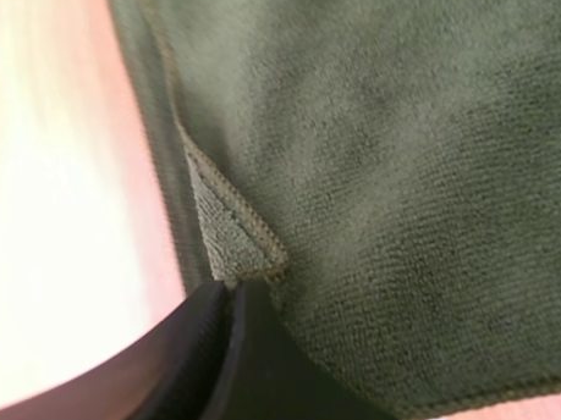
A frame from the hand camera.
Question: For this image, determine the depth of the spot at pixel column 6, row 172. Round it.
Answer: 25 centimetres.

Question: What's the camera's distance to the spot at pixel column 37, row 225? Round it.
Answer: 24 centimetres.

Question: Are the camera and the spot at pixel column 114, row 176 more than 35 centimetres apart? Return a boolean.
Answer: False

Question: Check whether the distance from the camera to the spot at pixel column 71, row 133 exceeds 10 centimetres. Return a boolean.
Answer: True

